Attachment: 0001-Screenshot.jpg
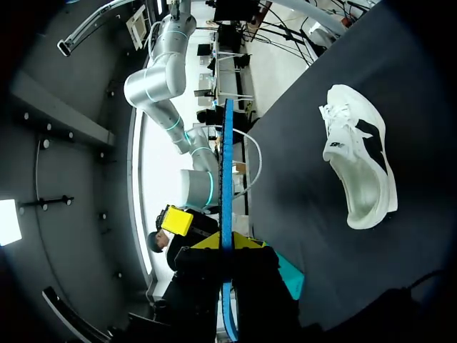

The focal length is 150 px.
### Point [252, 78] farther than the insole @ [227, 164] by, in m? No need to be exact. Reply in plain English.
From the camera, point [252, 78] is more distant than the insole @ [227, 164] by 2.6 m.

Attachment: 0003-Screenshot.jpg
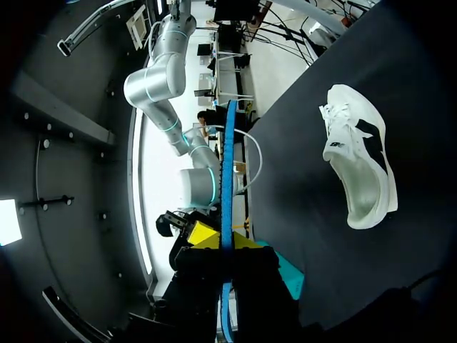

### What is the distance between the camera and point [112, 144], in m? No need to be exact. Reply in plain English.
The depth at point [112, 144] is 2.4 m.

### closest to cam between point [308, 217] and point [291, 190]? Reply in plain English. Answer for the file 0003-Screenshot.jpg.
Point [308, 217] and point [291, 190] differ in depth, and the closer of them is point [308, 217].

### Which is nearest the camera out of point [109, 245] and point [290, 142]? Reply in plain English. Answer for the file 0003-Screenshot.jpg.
When point [109, 245] and point [290, 142] are compared by distance to the camera, the closer is point [290, 142].

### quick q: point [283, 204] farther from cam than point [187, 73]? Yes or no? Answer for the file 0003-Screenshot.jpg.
No.

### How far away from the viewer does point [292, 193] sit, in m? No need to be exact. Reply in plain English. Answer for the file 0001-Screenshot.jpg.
Relative to the camera, point [292, 193] sits at a depth of 0.5 m.

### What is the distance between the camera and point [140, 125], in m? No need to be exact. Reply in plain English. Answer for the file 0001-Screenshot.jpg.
Point [140, 125] appears at a camera distance of 2.8 m.

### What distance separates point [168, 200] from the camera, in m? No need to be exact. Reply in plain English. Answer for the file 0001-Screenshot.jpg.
The distance between the camera and point [168, 200] comes out to 3.1 m.

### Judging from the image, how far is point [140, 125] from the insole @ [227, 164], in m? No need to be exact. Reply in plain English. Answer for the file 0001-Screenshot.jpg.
The segment joining point [140, 125] and the insole @ [227, 164] has a length of 3.6 m.

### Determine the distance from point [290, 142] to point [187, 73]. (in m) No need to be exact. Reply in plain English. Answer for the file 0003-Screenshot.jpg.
The real-world distance between point [290, 142] and point [187, 73] is approximately 4.0 m.

